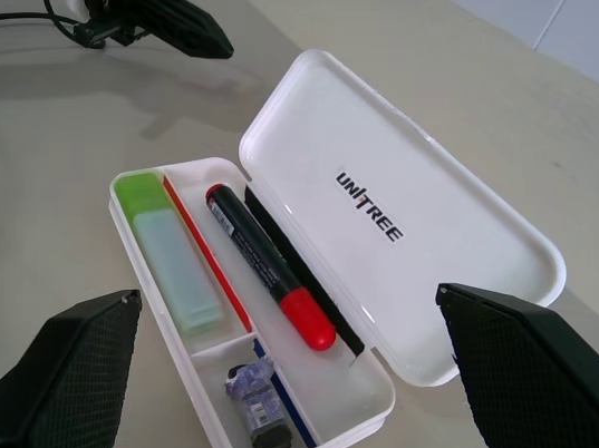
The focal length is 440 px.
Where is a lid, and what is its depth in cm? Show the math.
Position in the image: (386, 216)
Edge pixels: (327, 290), (447, 154)
Size in pixels = sqrt((447 - 327)**2 + (290 - 154)**2) = 181 px
Physical size ~ 9.1 cm
Depth = focal length * physical size / size in pixels = 440 * 9.1 / 181 = 22.1 cm
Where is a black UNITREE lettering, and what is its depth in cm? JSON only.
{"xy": [356, 192], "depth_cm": 23.1}
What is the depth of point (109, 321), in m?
0.08
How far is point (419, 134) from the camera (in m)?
0.21
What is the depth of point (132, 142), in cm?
31.9
